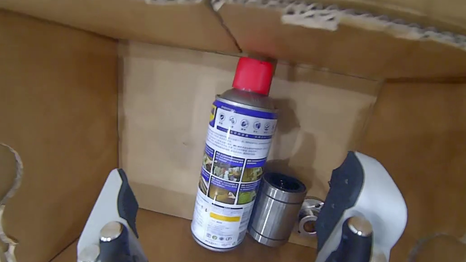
I'm wondering whether the short metal cylinder seen at <276, 212> is less wide than 87 mm. (yes/no)
Yes.
Estimate the blue-and-white spray can seen at <235, 172>'s real width, not how big it looks in the image. In millimetres, please. Just the number.
60
Give an estimate of the distance between the short metal cylinder seen at <276, 212> and the small metal flange seen at <309, 217>. In millimetres, please. Just the number.
55
